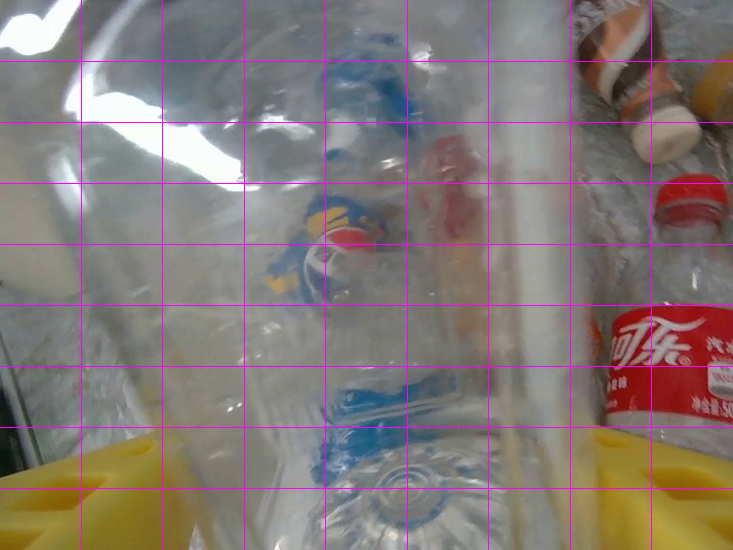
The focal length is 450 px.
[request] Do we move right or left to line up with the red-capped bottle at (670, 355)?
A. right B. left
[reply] A
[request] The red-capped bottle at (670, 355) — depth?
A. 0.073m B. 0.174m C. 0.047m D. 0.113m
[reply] B
